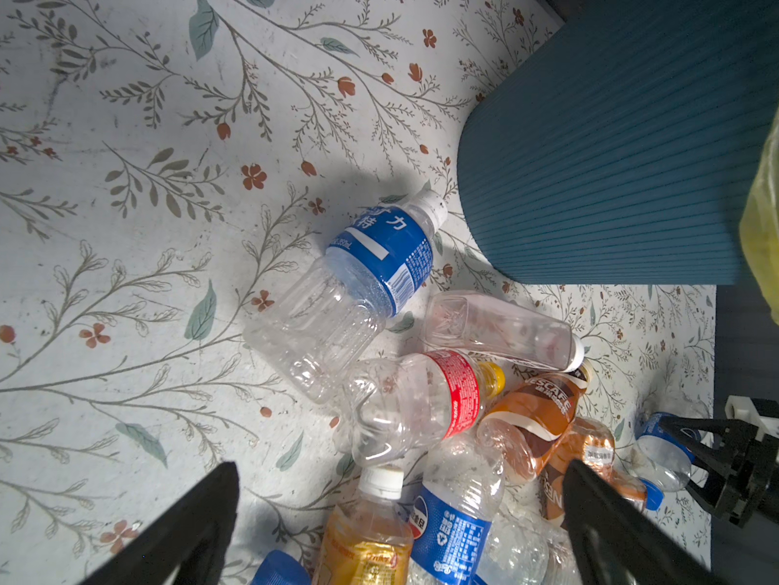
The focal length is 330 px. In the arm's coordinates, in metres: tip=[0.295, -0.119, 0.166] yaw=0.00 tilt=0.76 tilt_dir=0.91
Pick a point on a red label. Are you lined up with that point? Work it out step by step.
Red label: at (452, 362)
Where the gripper would land if it went straight down: (282, 394)
Gap right in the image ≈ 0.111 m
Gap up in the image ≈ 0.018 m
Image right, in the arm's axes = (cos(yaw), sin(yaw)) = (cos(0.00), sin(0.00)) = (1.000, 0.000)
Image up, in the arm's axes = (-sin(yaw), cos(yaw)) = (0.000, 1.000)
Move = gap right × image right + gap up × image up = 0.111 × (1.000, 0.000) + 0.018 × (0.000, 1.000) = (0.111, 0.018) m
Target = tip + move = (0.295, -0.119) + (0.111, 0.018) = (0.406, -0.101) m
Distance to move = √(0.111² + 0.018²) = 0.112 m
Lined up (within 0.02 m)? 0.112 ≥ 0.02, so no
